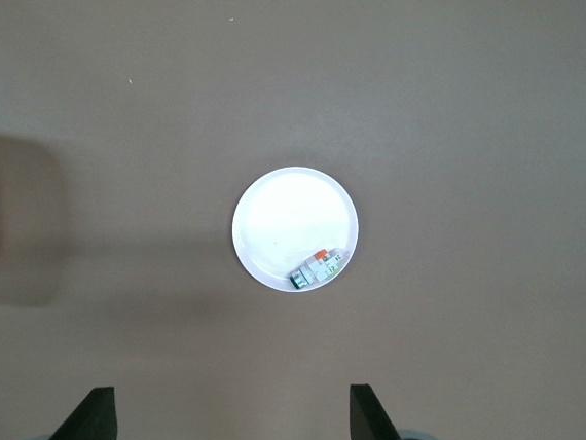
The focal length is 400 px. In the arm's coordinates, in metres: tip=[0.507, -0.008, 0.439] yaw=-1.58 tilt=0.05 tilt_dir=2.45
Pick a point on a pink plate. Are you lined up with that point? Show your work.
Pink plate: at (284, 215)
Where the gripper would land: (258, 242)
Gap right in the image ≈ 0.039 m
Gap up in the image ≈ 0.040 m
Image right, in the arm's axes = (cos(yaw), sin(yaw)) = (cos(-1.58), sin(-1.58)) = (-0.009, -1.000)
Image up, in the arm's axes = (-sin(yaw), cos(yaw)) = (1.000, -0.009)
Move = gap right · image right + gap up · image up = 0.039 · (-0.009, -1.000) + 0.040 · (1.000, -0.009) = (0.040, -0.039) m
Target = tip + move = (0.507, -0.008) + (0.040, -0.039) = (0.547, -0.047) m
Length of the move = √(0.040² + (-0.039)²) = 0.056 m
Lined up (within 0.02 m)? 0.056 ≥ 0.02, so no
